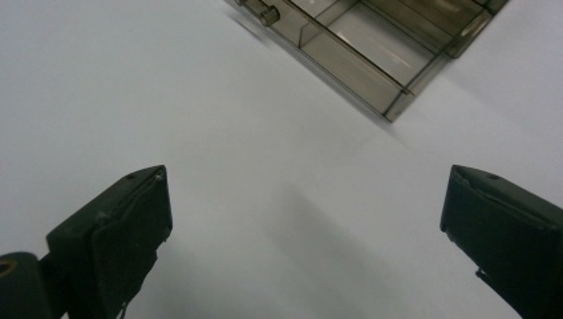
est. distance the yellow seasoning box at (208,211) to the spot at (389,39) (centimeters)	not in this picture
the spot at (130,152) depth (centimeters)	16.1
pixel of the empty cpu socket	not in frame
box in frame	yes
